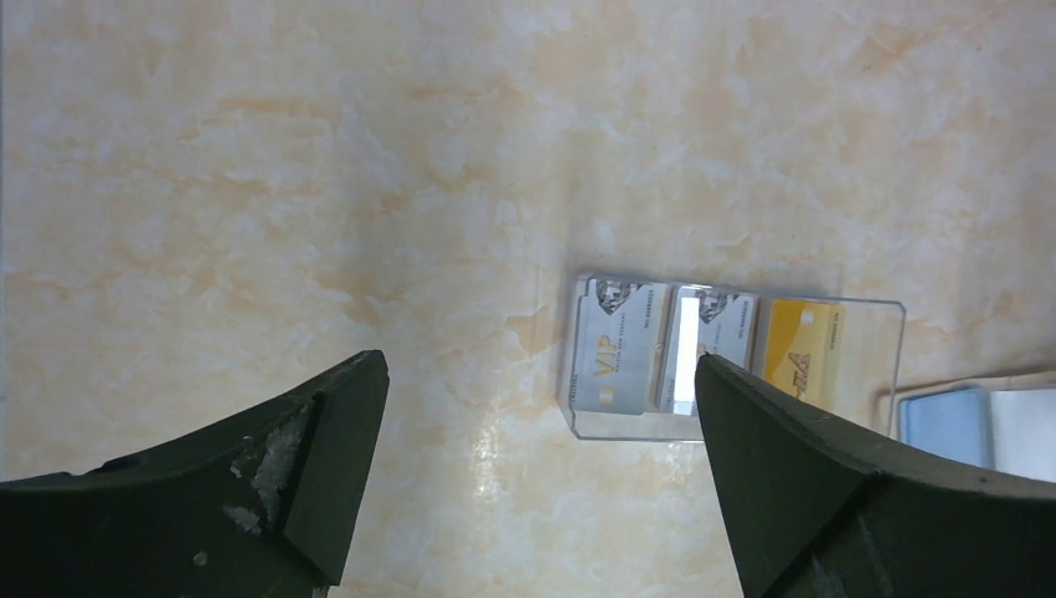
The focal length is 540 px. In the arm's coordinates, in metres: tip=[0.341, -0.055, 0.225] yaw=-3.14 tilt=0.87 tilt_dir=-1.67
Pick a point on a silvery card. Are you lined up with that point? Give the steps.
Silvery card: pixel (622, 305)
Spot straight below the gripper: (499, 326)
Gap right in the picture: about 0.078 m
Gap up in the picture: about 0.015 m
Picture right, in the arm's axes = (cos(yaw), sin(yaw)) = (cos(-3.14), sin(-3.14)) = (-1.000, -0.002)
Picture up, in the arm's axes = (-sin(yaw), cos(yaw)) = (0.002, -1.000)
Move = gap right * picture right + gap up * picture up = 0.078 * (-1.000, -0.002) + 0.015 * (0.002, -1.000) = (-0.078, -0.015) m
Target = tip + move = (0.341, -0.055) + (-0.078, -0.015) = (0.263, -0.070) m
Length of the move = sqrt((-0.078)^2 + (-0.015)^2) = 0.079 m
Lined up (within 0.02 m)? 0.079 >= 0.02, so no
